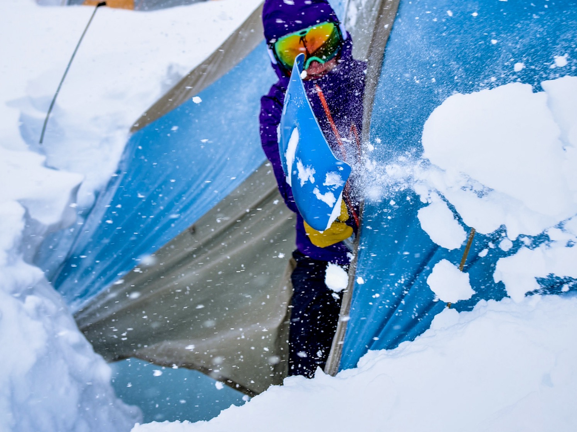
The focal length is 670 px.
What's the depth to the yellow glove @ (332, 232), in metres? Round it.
approximately 2.18 metres
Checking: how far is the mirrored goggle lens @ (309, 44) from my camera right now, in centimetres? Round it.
approximately 204 centimetres
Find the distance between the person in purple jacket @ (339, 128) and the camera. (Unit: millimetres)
approximately 2126 millimetres
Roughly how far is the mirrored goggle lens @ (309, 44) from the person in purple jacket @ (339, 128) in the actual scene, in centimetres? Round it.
approximately 28 centimetres
